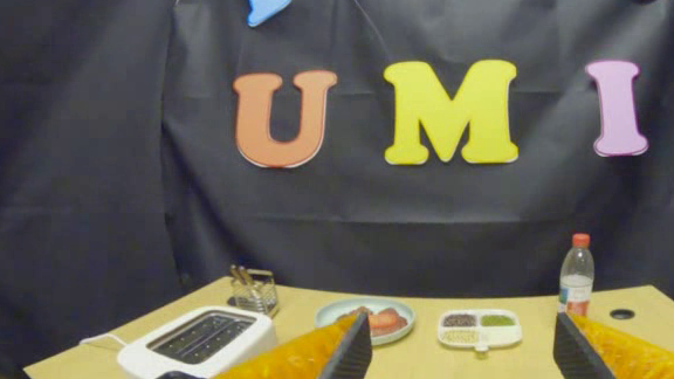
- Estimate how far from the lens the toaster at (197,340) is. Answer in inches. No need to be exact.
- Around 15 in
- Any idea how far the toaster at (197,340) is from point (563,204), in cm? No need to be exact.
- Around 91 cm
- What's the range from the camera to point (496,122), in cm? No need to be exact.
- Around 92 cm
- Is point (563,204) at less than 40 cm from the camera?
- No
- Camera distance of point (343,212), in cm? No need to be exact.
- Around 106 cm
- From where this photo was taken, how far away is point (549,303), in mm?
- Around 747 mm
